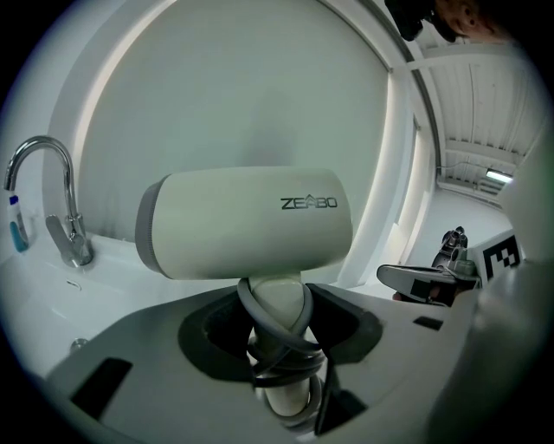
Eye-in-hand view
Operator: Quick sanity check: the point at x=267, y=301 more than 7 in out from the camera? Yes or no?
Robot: No.
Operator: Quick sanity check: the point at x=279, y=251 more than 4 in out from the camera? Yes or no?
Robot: No.
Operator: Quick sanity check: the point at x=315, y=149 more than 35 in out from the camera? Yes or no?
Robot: No.
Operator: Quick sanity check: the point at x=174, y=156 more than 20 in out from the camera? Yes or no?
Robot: No.
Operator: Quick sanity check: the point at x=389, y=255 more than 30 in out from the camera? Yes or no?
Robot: Yes.
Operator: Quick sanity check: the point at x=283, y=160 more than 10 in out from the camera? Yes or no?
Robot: Yes.
